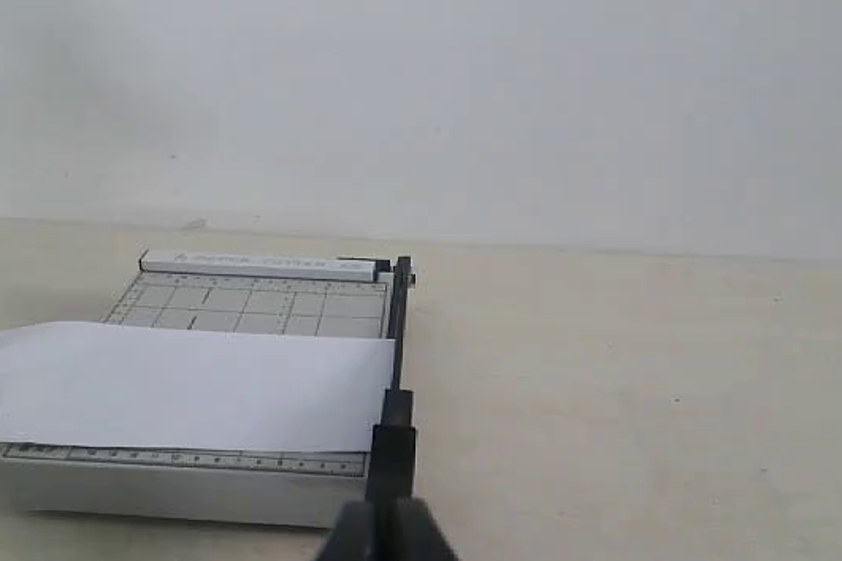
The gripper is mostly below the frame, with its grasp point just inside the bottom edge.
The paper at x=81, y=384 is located 13.4 in from the end effector's fingertips.
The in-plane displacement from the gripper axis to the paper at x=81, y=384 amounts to 6.3 in left and 3.6 in down.
